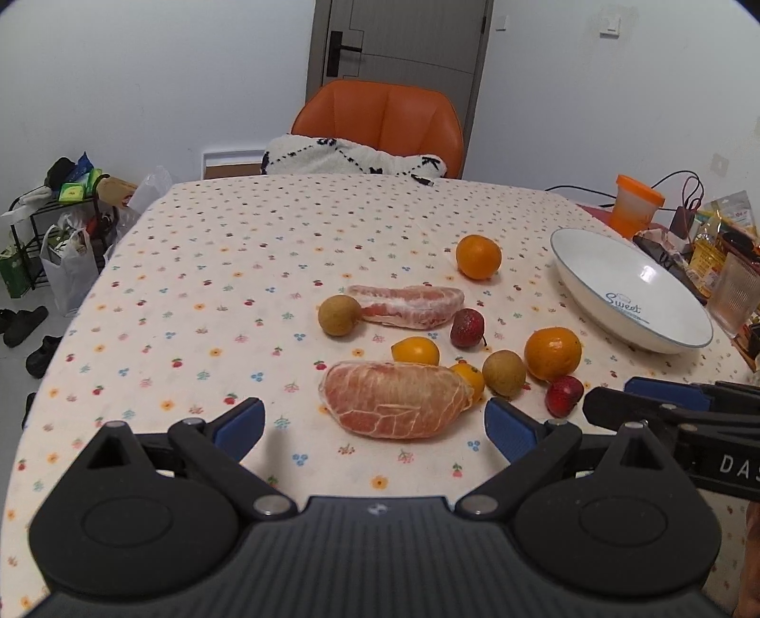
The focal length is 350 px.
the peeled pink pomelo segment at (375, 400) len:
7.3 cm.
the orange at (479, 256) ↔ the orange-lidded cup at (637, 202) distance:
43.0 cm.
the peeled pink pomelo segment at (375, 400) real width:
3.7 cm.
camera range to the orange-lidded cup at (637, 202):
46.5 cm.
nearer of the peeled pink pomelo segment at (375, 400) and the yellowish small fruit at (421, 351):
The peeled pink pomelo segment.
